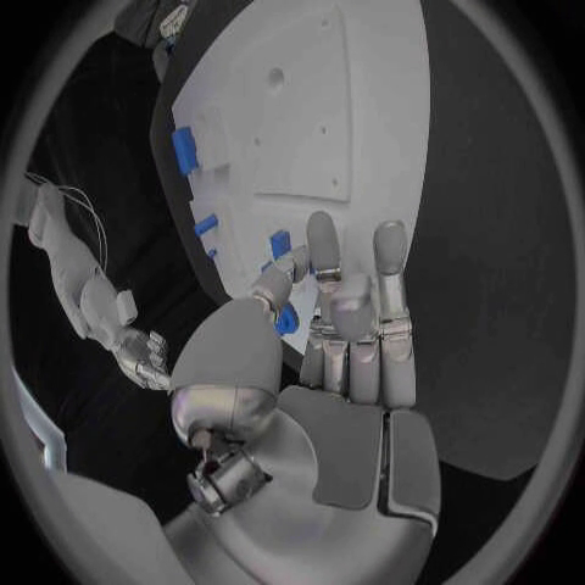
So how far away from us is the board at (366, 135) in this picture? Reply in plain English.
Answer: The range from the camera to the board at (366, 135) is 8.4 cm.
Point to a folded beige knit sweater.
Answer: I don't see any folded beige knit sweater in this image.
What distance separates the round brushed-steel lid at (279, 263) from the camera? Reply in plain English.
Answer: The camera can't see the round brushed-steel lid from here.
